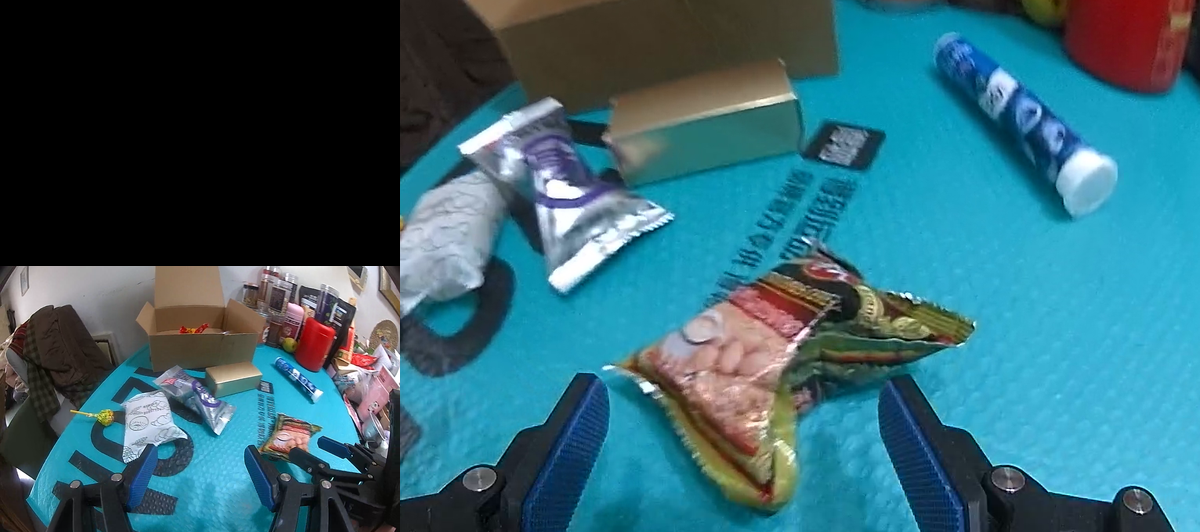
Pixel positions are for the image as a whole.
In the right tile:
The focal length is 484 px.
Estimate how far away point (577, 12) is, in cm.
26.6
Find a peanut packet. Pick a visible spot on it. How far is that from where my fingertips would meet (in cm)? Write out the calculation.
Where the fingertips would meet: pixel (748, 385), depth: about 12.9 cm
Peanut packet: pixel (794, 351), depth: about 12.9 cm
Forward = object depth - fingertip depth = 12.9 - 12.9 = 0.0 cm
Right of the fingertips: about 1.2 cm
Down from the fingertips: about -0.9 cm
Distance = sqrt(forward^2 + right^2 + down^2) = sqrt(0.0^2 + 1.2^2 + (-0.9)^2) = 1.5 cm
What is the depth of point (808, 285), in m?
0.146
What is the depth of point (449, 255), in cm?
21.3
